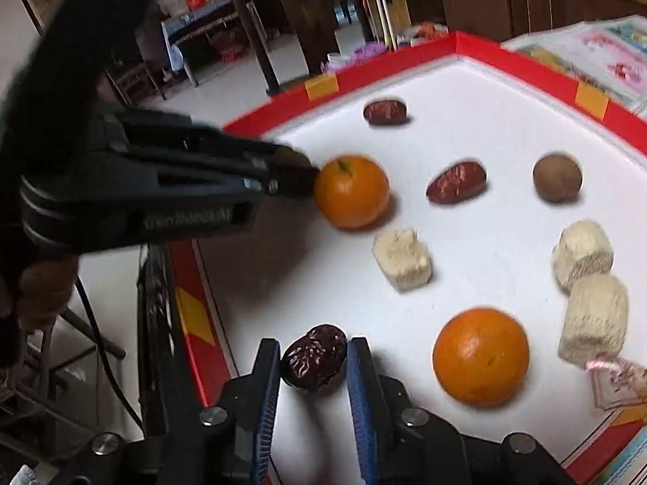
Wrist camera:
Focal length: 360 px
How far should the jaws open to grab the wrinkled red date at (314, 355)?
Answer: 1.9 centimeters.
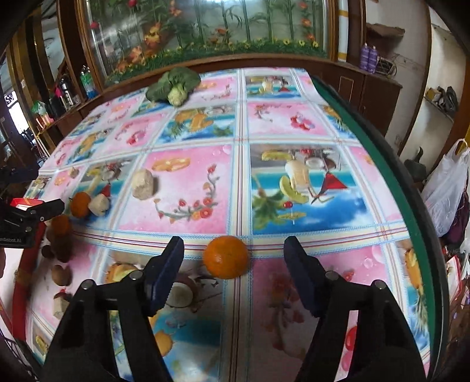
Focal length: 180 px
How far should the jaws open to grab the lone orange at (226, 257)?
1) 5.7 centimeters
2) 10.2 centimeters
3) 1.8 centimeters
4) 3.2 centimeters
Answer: 4
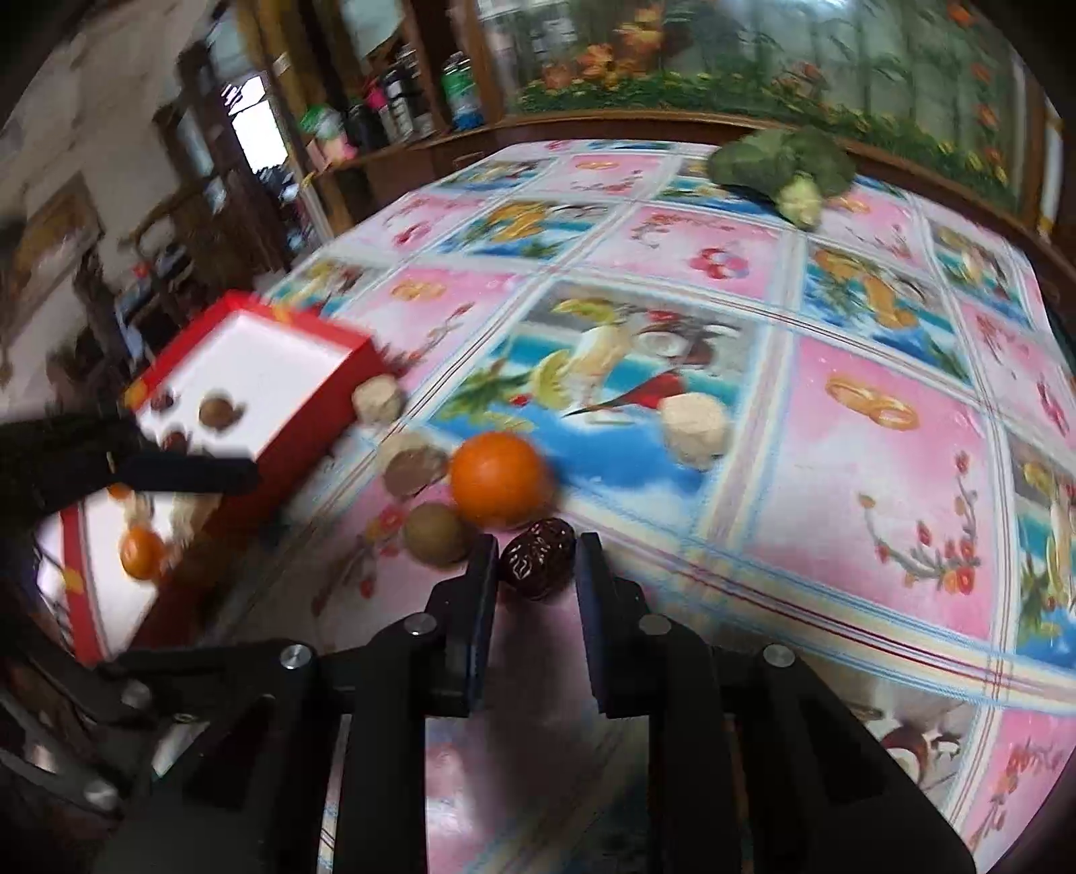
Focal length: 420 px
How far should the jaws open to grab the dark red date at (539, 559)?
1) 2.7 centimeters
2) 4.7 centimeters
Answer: 1
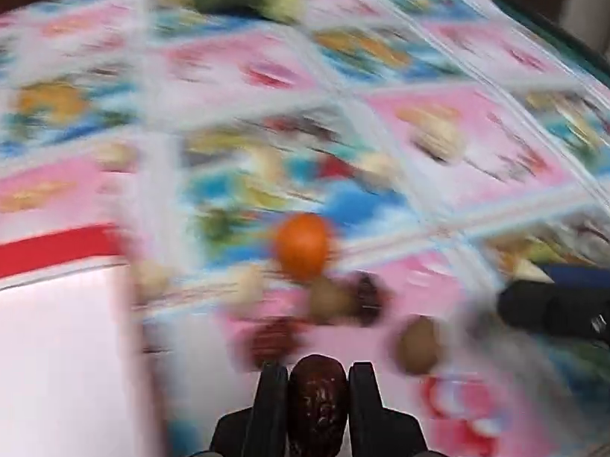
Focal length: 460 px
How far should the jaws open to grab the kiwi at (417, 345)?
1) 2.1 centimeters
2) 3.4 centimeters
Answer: 1
